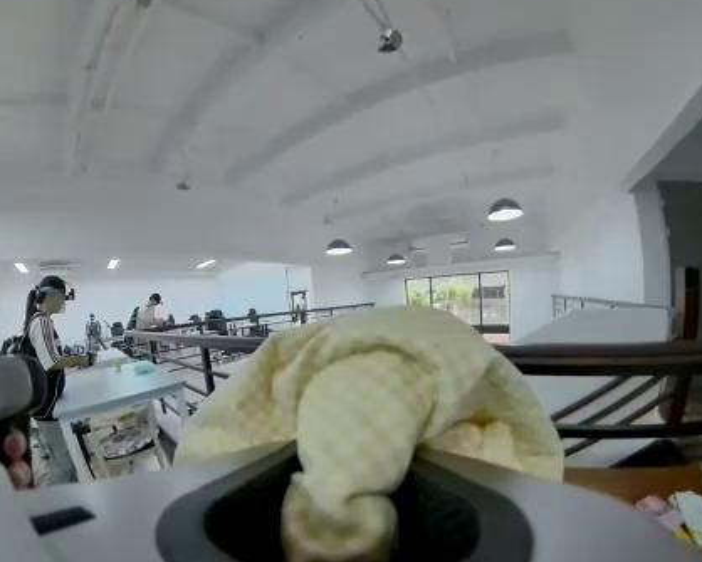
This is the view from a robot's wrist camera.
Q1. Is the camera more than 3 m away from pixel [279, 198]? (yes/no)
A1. yes

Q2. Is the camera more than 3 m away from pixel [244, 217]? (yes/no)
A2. yes

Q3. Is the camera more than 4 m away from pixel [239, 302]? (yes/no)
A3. yes

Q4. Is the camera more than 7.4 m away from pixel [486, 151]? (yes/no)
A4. no

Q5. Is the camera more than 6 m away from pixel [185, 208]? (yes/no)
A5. no

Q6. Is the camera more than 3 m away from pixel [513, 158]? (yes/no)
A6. yes

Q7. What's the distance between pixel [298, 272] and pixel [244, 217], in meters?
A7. 2.0 m

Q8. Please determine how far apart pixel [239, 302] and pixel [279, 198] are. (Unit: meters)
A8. 2.6 m

